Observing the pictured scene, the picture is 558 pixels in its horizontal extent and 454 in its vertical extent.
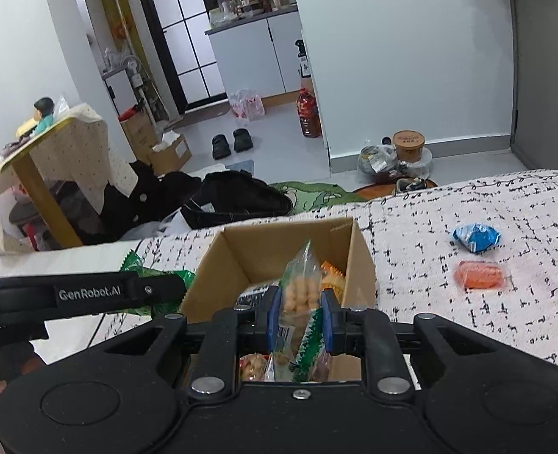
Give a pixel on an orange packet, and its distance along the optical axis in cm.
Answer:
(479, 274), 28.5 cm

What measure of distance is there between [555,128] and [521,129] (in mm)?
290

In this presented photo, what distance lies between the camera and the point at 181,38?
2649 mm

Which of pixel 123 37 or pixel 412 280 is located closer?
pixel 412 280

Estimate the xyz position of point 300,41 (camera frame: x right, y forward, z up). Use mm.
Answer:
(93, 1393, 927)

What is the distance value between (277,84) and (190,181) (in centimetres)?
129.1

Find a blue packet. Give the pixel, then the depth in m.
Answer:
(476, 237), 0.321 m

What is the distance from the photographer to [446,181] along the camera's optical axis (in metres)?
1.210

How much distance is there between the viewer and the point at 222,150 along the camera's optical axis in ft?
6.307

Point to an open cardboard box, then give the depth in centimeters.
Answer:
(246, 248), 36.8 centimeters

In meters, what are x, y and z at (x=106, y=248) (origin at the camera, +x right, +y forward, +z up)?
(-0.361, 0.588, -0.047)

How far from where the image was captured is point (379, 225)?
1.364 feet

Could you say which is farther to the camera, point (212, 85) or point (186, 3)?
point (212, 85)

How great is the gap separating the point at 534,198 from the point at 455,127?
1112 mm

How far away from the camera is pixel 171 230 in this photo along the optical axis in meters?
1.166

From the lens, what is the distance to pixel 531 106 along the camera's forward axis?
3.170 ft

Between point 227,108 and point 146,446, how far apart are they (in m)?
3.073

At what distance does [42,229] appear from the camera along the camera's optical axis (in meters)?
1.195

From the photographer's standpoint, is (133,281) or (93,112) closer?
(133,281)

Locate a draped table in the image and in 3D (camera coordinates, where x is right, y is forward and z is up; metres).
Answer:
(51, 167), at (-0.970, 1.070, 0.239)

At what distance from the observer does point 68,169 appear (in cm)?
109.6
